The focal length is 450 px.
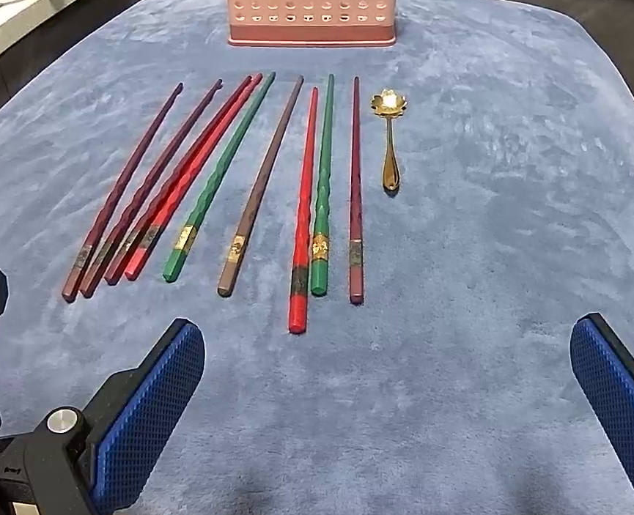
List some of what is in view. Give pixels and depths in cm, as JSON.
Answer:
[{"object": "blue plush mat", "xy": [533, 218], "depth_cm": 27.5}, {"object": "small gold spoon", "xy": [391, 138], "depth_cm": 33.5}]

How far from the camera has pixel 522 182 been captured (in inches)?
11.68

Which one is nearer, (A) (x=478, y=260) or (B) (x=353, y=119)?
(A) (x=478, y=260)

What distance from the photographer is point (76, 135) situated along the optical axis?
1.176ft

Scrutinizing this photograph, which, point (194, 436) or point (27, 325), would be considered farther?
point (27, 325)

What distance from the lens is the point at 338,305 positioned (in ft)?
0.80

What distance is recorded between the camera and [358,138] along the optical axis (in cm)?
33.4

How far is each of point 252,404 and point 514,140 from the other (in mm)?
279

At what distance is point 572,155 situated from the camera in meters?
0.32

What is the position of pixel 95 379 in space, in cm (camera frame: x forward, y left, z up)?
(21.7, 11.9, -6.7)

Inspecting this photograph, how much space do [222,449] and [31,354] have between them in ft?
0.43

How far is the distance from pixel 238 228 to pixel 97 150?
0.544 ft

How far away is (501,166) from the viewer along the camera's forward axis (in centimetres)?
31.0

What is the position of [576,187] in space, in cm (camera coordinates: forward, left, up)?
(29.1, -18.9, 4.8)

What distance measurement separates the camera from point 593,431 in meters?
0.18

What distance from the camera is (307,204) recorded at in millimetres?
291

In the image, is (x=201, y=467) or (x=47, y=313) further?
(x=47, y=313)

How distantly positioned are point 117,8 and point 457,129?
792mm
